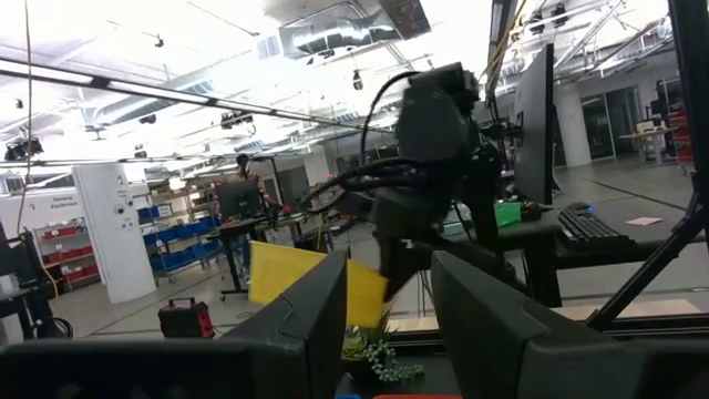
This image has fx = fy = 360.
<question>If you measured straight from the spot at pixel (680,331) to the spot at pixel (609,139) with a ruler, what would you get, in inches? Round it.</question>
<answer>192</answer>
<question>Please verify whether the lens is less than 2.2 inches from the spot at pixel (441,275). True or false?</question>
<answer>false</answer>
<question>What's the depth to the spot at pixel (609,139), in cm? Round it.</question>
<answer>453</answer>
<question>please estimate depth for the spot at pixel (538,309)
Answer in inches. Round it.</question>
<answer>3</answer>
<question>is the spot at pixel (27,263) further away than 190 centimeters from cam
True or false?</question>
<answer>true</answer>
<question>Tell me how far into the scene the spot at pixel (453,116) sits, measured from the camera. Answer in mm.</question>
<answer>301</answer>
